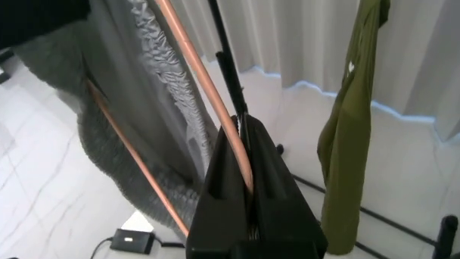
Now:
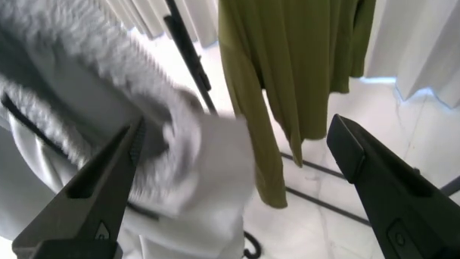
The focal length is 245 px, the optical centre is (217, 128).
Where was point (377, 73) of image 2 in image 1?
[415, 112]
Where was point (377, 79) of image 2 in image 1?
[414, 118]
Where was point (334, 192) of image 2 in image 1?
[362, 229]
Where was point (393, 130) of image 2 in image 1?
[429, 172]
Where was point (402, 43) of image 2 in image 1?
[442, 85]
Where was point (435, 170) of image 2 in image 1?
out of view
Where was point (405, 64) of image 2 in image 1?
[446, 106]
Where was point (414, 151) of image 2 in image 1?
[453, 196]
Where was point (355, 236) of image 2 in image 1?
out of view
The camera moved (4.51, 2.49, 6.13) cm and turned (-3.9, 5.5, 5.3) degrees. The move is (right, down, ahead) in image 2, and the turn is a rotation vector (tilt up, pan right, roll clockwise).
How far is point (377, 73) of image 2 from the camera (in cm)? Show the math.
Same point in image 1: (415, 112)
Lens distortion: small
Without the rotation = (415, 112) rotated by (3.9, -5.5, -5.3) degrees = (377, 81)
Disparity in y = 81 - 73 = 8 px, too small to triangulate
Depth by eye: about 120.3 cm
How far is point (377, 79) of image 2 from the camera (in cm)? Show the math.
Same point in image 1: (414, 118)
Lens distortion: too large to triangulate
Depth by eye: about 123.5 cm
